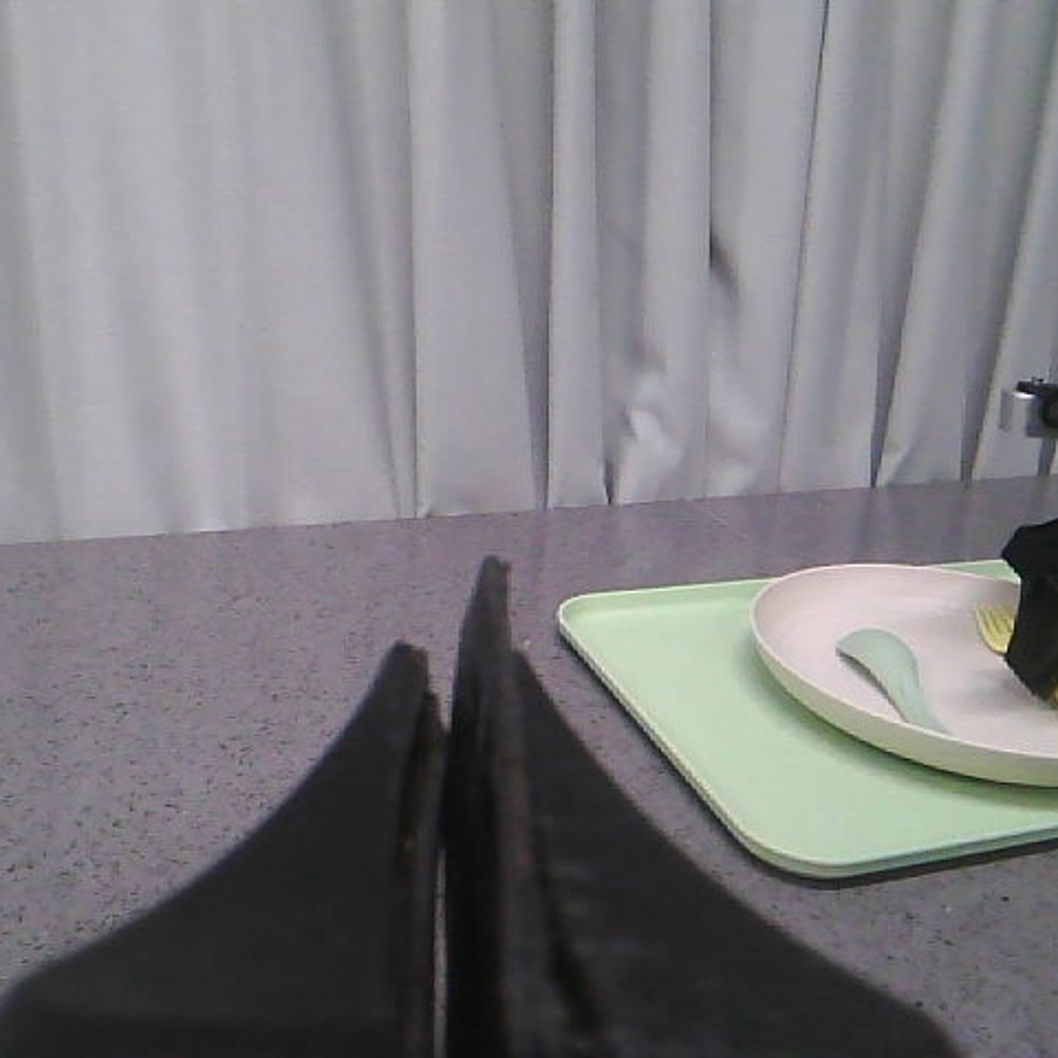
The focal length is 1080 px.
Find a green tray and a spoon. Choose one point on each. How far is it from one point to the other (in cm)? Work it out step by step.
Green tray: pixel (825, 805), depth ≈ 48.2 cm
Spoon: pixel (873, 649), depth ≈ 59.3 cm
Difference across the image ≈ 8.2 cm
Depth difference = 59.3 - 48.2 = 11.1 cm
Straight-line distance = √(difference across the image² + depth difference²) = √(8.2² + 11.1²) = 13.8 cm
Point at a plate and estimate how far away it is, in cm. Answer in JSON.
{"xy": [1030, 754], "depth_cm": 47.4}
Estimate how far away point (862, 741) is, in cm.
53.4
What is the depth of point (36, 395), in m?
0.746
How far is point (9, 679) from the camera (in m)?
0.580
